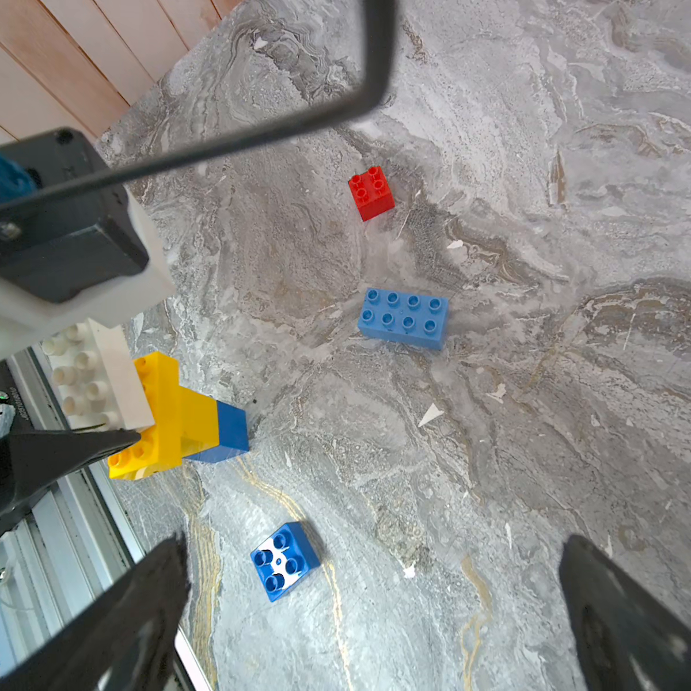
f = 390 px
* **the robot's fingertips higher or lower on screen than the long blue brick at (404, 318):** Lower
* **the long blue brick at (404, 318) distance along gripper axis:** 203 mm
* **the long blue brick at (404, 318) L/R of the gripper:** Right
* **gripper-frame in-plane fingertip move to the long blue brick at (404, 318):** Right 18 mm; down 27 mm
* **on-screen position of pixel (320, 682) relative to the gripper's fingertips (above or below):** Below
